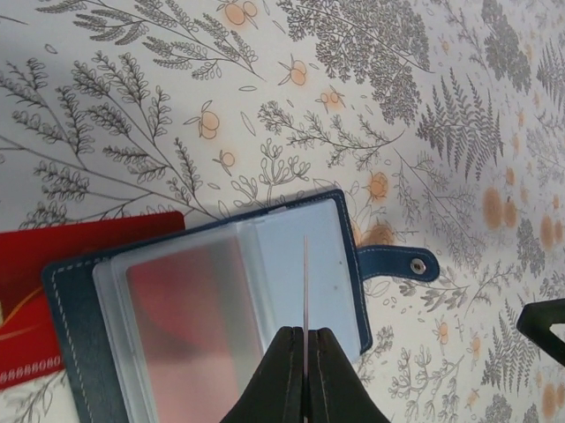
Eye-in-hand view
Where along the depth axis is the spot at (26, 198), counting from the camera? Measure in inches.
The spot at (26, 198) sits about 5.5 in away.

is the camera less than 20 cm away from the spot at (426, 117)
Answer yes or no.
no

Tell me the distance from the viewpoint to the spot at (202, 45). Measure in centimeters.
18.6 cm, roughly.

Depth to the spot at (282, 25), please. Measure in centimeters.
Looks like 21.6 cm.

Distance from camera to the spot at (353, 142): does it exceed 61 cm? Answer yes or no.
no

